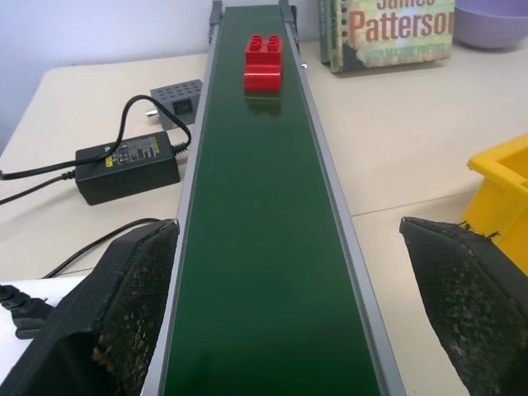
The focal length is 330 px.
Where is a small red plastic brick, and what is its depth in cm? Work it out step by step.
Location: (262, 69)
Opposite edges: (245, 62), (281, 63)
Apparent span = sqrt((281 - 245)**2 + (63 - 62)**2) = 36 px
True span ~ 3.4 cm
Depth = focal length * true span / apparent span = 330 * 3.4 / 36 = 31.2 cm
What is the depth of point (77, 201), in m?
0.317
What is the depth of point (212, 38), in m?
0.417
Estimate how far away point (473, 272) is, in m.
0.068
